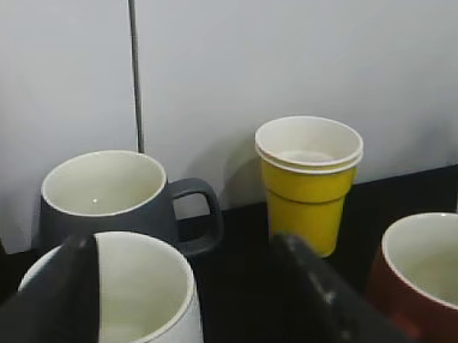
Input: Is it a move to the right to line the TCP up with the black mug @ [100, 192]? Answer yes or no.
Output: No.
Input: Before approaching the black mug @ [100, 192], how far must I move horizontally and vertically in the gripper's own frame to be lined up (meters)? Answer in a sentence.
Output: The alignment correction needed for the black mug @ [100, 192] in gripper coordinates is 0.048m to the left and 0.106m down.
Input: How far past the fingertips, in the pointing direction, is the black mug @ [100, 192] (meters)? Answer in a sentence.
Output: For the fingertips to be even with the black mug @ [100, 192], the arm must advance 0.240m.
